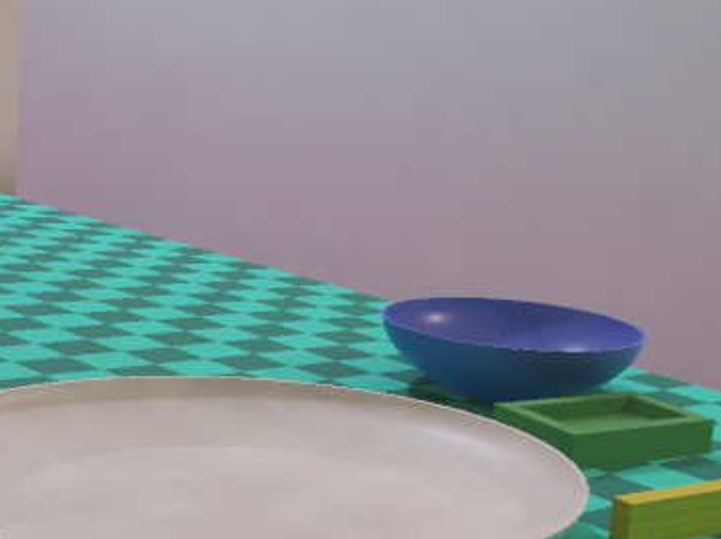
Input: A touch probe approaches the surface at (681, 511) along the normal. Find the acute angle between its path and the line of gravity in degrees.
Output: around 90°
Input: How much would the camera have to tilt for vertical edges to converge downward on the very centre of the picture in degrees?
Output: around 81°
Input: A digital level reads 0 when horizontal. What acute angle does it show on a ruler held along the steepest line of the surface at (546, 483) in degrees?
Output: around 31°
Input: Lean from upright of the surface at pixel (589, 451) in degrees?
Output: around 0°
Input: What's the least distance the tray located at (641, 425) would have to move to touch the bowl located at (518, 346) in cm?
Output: around 1.3 cm
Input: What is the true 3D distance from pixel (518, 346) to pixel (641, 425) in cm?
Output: around 17.1 cm
